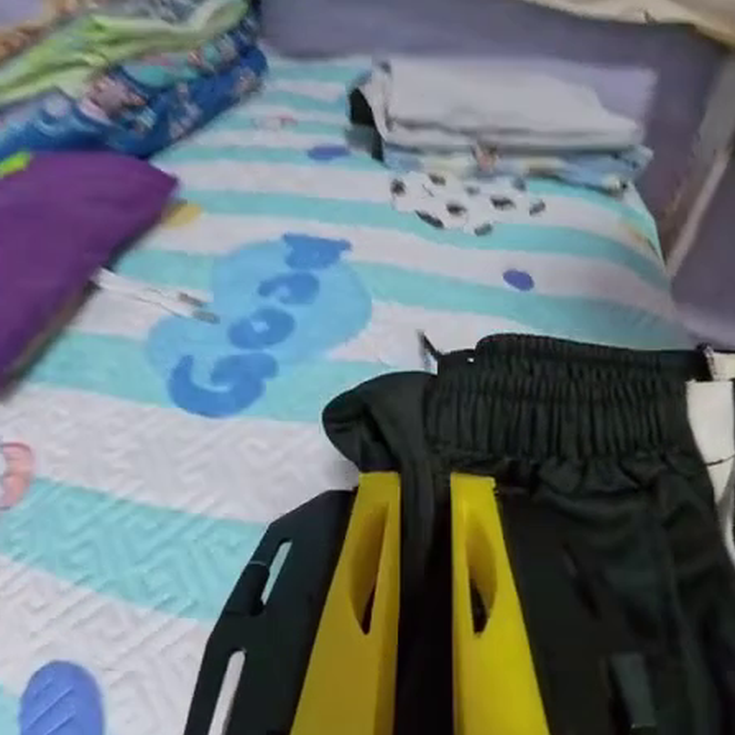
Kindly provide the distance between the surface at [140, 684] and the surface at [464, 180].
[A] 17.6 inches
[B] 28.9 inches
B
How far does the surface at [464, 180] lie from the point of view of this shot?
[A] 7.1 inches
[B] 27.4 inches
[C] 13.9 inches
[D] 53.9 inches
B
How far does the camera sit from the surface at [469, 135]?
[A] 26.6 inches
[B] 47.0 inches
A
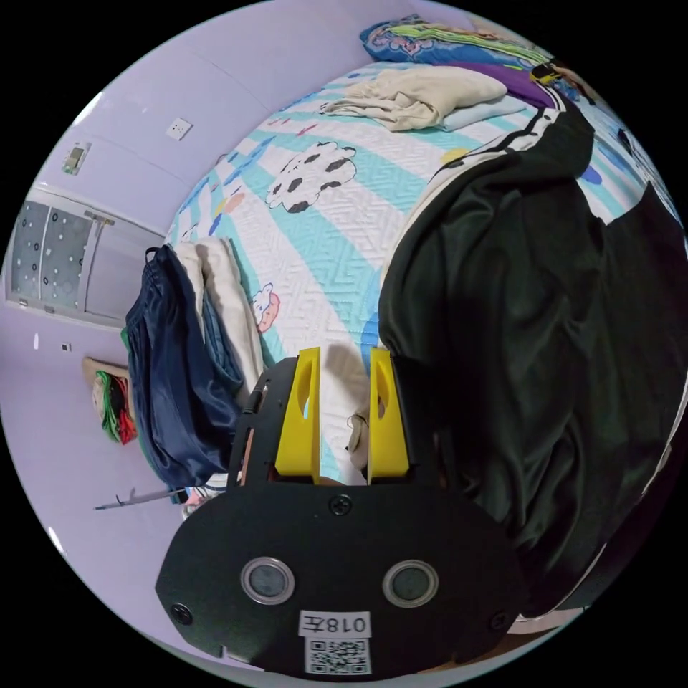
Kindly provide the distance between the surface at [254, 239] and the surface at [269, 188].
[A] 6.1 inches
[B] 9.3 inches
A
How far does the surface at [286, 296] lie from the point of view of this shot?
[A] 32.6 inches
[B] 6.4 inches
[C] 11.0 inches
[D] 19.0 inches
C
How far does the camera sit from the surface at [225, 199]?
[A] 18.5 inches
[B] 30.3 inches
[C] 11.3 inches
A
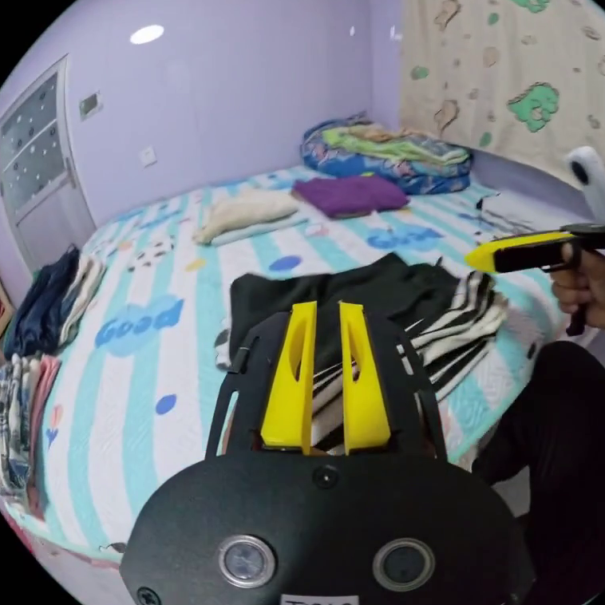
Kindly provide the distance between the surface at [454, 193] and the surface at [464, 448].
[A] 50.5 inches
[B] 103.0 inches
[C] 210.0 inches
A
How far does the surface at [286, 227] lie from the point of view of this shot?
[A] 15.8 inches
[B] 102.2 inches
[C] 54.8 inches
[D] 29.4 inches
D
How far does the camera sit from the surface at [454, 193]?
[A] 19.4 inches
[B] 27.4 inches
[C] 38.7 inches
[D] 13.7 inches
C
